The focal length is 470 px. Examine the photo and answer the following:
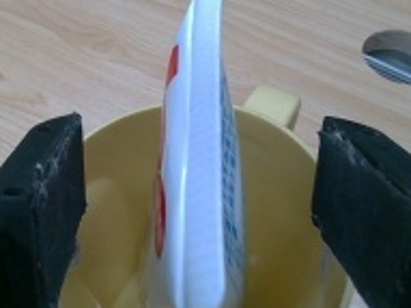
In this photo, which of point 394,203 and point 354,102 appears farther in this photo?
point 354,102

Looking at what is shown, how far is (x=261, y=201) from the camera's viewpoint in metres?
0.164

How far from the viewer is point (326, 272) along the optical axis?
0.409ft

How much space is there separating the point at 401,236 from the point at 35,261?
0.058 m

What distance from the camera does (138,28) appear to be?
0.317 meters

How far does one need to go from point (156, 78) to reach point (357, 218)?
219 mm

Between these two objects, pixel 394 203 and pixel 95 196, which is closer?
pixel 394 203

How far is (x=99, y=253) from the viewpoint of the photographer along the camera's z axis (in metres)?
0.171

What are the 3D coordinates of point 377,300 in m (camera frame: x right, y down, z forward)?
(0.029, 0.025, 0.084)

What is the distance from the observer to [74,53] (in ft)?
0.992

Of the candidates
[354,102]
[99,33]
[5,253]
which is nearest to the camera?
[5,253]

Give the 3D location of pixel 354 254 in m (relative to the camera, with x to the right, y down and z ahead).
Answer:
(0.027, 0.019, 0.091)

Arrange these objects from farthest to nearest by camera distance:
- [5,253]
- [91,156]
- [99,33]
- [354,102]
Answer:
1. [99,33]
2. [354,102]
3. [91,156]
4. [5,253]

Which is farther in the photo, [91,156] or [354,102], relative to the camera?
[354,102]

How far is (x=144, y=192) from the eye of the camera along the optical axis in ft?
0.567

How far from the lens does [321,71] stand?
29.8cm

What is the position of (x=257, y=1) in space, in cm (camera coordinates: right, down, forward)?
(3.6, -11.0, 33.7)

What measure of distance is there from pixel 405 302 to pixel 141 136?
95 millimetres

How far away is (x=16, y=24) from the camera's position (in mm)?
317

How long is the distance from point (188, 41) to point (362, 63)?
245 mm

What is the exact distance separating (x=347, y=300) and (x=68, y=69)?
24.1cm

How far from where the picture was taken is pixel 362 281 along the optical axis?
0.289 feet

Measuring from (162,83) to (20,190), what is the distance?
0.733ft
